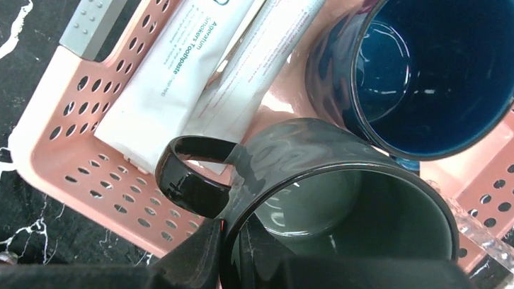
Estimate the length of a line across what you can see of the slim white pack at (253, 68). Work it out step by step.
Real size: about 3.1 cm
Endpoints: (233, 56), (273, 80)
Apparent size = sqrt((273 - 233)^2 + (80 - 56)^2) = 47 px
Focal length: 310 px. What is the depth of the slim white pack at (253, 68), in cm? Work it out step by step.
Distance from the camera = focal length * real size / apparent size = 310 * 3.1 / 47 = 20.4 cm
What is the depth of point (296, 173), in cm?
10.1
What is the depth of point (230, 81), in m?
0.20
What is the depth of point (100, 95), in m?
0.18
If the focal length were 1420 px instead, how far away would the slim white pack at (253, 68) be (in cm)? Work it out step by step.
Distance from the camera = focal length * real size / apparent size = 1420 * 3.1 / 47 = 93.7 cm
